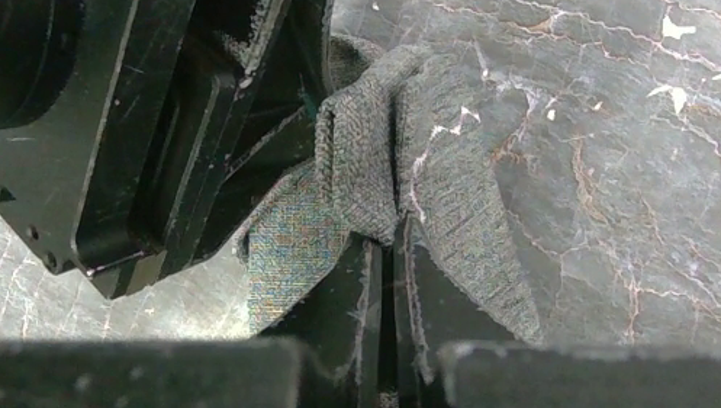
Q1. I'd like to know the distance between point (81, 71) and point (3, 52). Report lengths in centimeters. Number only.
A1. 1.1

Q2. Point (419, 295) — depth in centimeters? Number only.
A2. 9.6

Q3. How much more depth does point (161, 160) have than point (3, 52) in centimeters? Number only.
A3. 2.9

